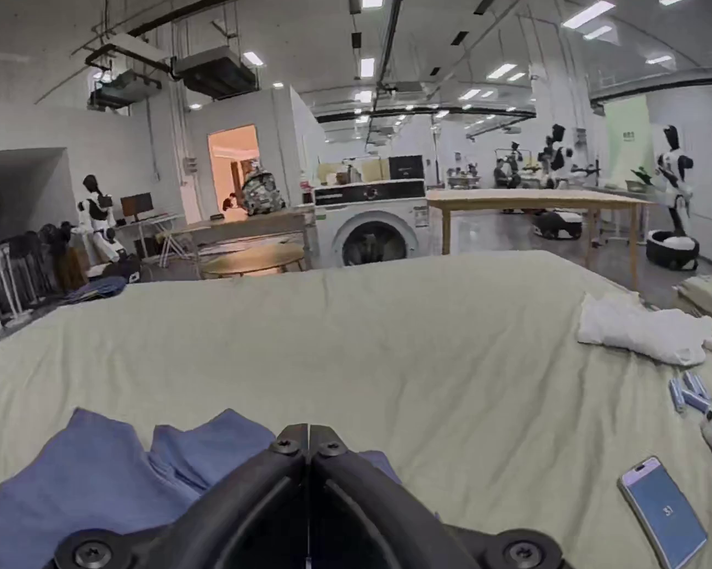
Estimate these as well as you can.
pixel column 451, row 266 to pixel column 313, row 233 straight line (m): 0.913
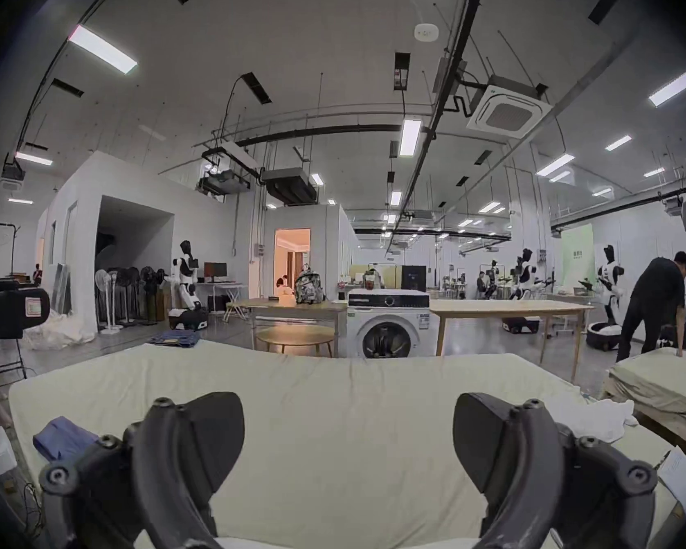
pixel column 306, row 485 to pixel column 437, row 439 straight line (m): 0.327
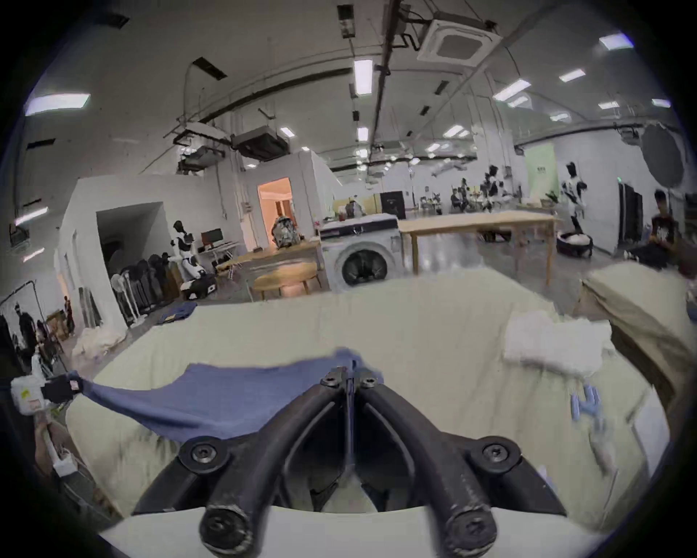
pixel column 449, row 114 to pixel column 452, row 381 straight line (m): 9.026
